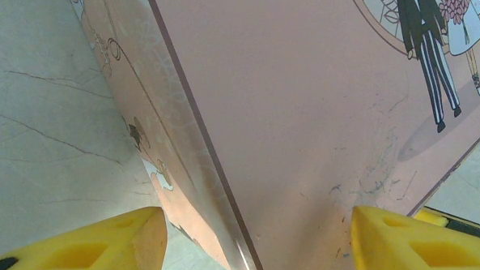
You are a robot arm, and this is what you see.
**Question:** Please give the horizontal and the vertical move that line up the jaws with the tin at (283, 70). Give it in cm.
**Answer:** Right: 0.7 cm, up: 4.3 cm.

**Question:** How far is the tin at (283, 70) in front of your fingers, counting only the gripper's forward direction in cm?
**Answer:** 1.2 cm.

